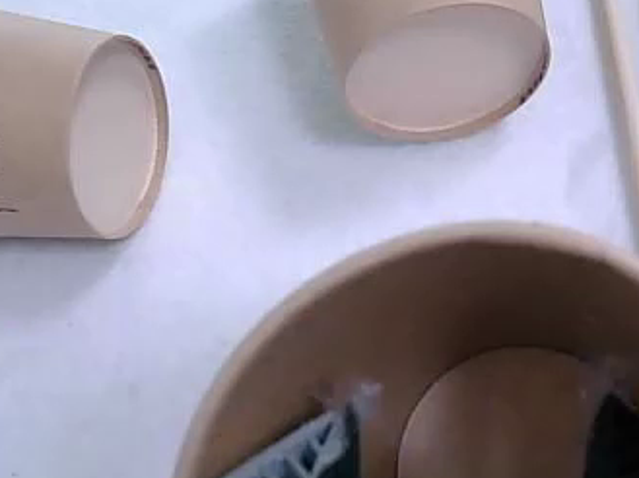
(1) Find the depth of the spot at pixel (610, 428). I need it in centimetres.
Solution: The depth is 11.4 cm.
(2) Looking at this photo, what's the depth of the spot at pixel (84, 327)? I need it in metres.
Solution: Close to 0.240 m.
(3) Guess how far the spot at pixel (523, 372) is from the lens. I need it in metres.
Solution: Maybe 0.163 m.
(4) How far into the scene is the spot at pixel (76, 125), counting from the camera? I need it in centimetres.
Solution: Somewhere near 21.6 cm.
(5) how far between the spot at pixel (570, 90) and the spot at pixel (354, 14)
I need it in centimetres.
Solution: Approximately 6.8 cm.
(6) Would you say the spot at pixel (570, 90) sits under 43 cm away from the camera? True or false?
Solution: True.
